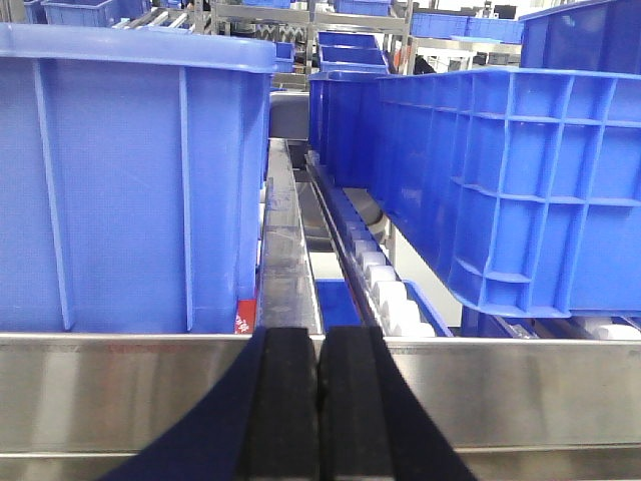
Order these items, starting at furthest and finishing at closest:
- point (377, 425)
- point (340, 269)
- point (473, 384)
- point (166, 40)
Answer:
point (340, 269)
point (473, 384)
point (166, 40)
point (377, 425)

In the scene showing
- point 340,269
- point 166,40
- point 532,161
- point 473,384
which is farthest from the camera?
point 340,269

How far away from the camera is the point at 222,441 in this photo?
0.071 meters

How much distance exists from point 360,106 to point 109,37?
0.537 meters

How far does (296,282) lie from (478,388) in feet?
0.447

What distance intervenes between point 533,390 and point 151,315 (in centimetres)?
20.8

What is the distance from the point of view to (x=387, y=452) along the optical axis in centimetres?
7.1

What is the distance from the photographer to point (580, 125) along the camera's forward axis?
0.303 metres

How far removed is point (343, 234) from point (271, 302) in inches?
9.35

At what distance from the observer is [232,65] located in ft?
0.732

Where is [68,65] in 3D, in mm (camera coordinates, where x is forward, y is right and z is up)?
(218, -105, 67)

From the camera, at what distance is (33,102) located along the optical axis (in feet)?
0.725

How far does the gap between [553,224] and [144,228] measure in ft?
0.822

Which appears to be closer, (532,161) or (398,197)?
(532,161)

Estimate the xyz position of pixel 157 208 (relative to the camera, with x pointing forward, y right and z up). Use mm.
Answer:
(243, -74, 5)

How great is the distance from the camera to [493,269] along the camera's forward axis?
33.4 cm

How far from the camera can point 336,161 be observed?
766 mm

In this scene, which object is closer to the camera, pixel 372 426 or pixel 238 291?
pixel 372 426

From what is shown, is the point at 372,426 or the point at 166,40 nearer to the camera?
the point at 372,426

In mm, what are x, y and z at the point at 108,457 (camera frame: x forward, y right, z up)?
(256, -103, -123)

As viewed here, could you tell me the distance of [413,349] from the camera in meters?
0.263

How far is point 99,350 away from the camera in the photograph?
9.78 inches

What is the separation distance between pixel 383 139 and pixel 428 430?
586 mm
